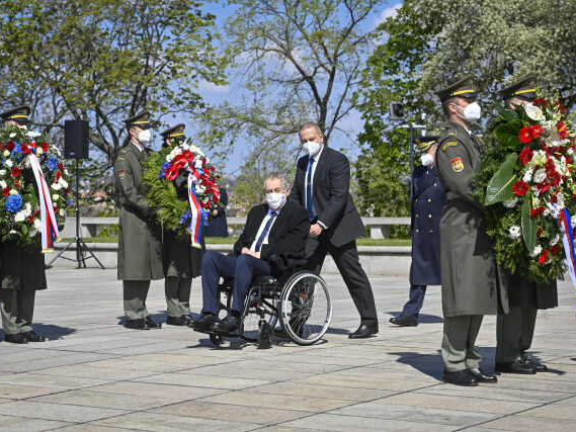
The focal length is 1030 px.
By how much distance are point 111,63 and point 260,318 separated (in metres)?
26.2

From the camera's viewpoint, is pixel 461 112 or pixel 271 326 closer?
pixel 461 112

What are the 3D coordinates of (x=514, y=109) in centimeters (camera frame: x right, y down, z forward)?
(155, -73, 708)

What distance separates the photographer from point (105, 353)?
845 centimetres

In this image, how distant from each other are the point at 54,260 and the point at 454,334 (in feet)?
49.0

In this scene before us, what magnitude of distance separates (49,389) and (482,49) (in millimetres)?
29936

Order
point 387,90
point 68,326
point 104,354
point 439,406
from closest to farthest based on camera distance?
point 439,406 → point 104,354 → point 68,326 → point 387,90

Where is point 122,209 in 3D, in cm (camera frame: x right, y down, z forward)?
(-172, -6, 1071)

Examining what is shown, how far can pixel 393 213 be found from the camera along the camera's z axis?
35789 millimetres

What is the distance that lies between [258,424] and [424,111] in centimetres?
3544

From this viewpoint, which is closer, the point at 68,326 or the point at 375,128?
the point at 68,326

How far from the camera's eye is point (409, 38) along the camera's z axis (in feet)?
137

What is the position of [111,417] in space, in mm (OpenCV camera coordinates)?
(-973, 1113, 5689)

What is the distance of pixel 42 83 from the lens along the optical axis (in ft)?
114

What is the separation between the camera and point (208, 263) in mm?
8712

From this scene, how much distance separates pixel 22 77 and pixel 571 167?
29.9 meters

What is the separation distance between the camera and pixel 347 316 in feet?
38.3

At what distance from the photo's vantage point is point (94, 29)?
1335 inches

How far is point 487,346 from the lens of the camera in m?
8.77

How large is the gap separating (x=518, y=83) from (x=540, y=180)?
3.41 feet

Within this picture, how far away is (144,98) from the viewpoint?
116 feet

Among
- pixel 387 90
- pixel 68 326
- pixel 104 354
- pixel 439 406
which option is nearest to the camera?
pixel 439 406

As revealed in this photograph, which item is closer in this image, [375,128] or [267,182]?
[267,182]
